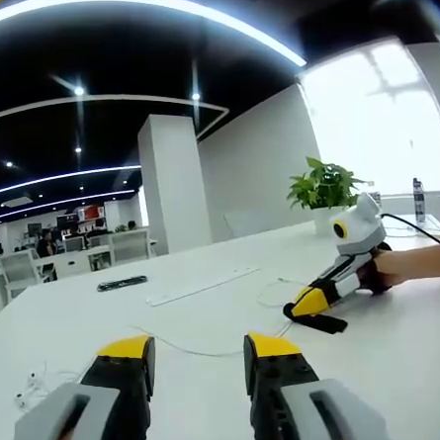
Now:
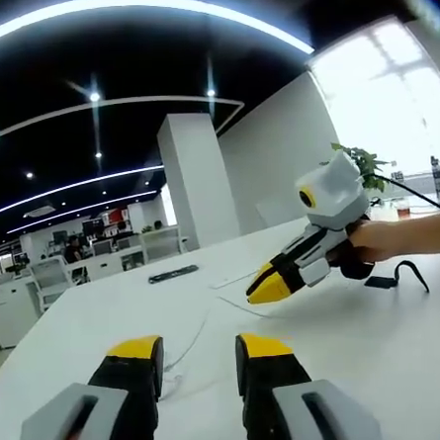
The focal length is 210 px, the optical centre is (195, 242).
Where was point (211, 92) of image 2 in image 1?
[195, 96]
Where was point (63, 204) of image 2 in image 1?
[40, 196]
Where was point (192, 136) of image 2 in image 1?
[172, 139]
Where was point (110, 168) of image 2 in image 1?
[89, 164]
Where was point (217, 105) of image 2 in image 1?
[201, 109]
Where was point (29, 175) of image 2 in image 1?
[9, 164]
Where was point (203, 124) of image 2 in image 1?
[184, 127]
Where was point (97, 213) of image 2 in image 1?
[73, 207]
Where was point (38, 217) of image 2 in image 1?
[14, 207]
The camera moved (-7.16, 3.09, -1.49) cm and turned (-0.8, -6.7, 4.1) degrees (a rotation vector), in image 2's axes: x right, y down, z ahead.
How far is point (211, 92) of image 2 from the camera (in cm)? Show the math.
Same point in image 1: (195, 96)
Lens distortion: too large to triangulate
Estimated depth ≈ 238.1 cm
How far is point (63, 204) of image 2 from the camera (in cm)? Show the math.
Same point in image 1: (40, 196)
Lens distortion: too large to triangulate
Estimated depth ≈ 488.3 cm
